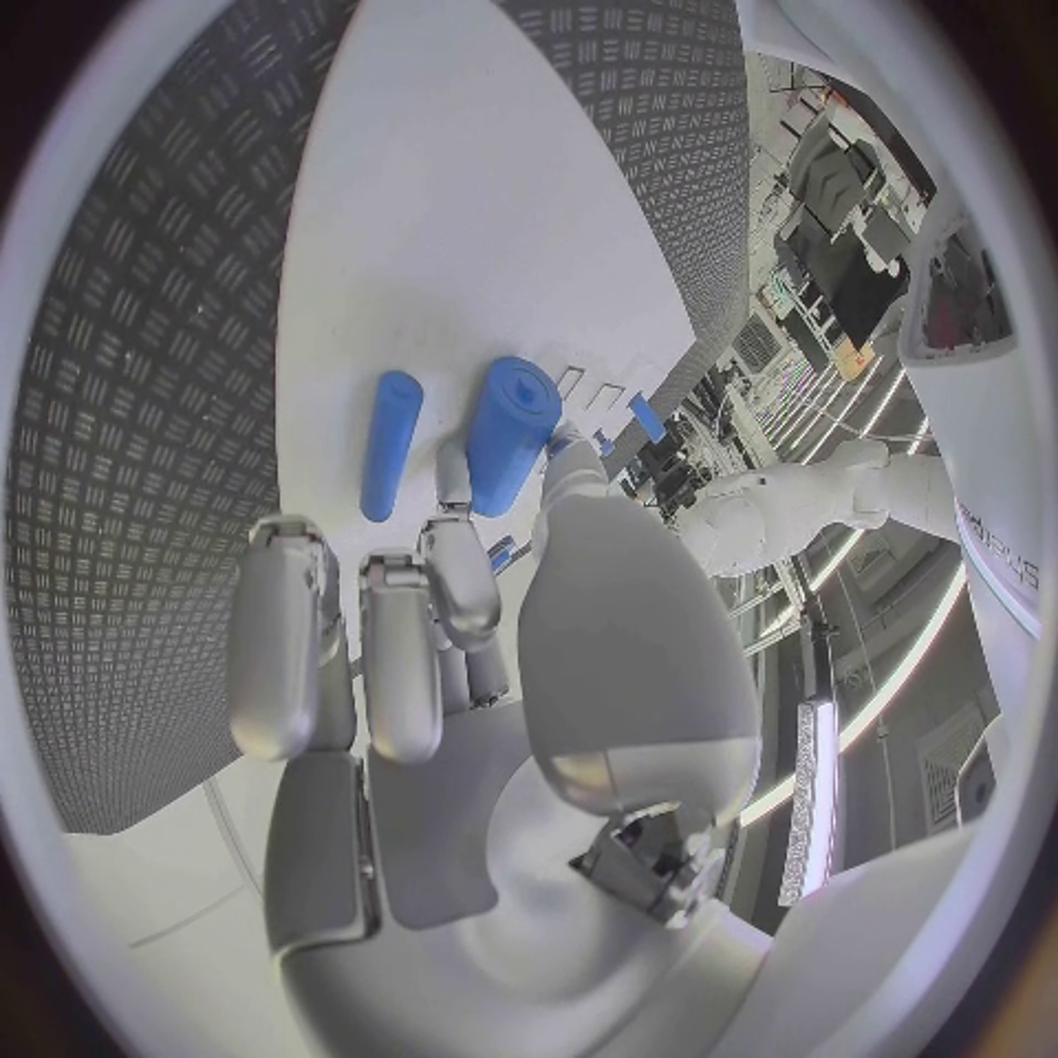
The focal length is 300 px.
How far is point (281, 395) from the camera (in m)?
0.062
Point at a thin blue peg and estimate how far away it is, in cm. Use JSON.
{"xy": [391, 441], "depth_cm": 8.5}
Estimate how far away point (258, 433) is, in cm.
6.6
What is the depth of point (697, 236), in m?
0.132
